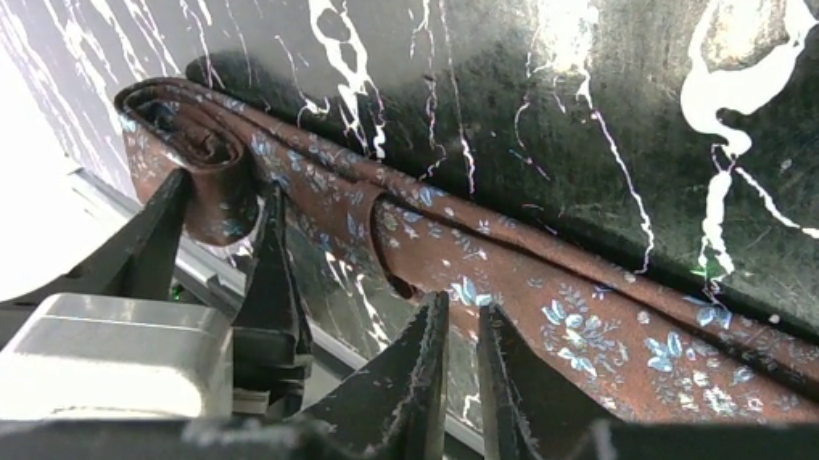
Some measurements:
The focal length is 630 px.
**Question:** Check whether the cloth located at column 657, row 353 sits less than 5 inches away from the jaw tips. Write 1 for yes and 0 for no.
**Answer:** 1

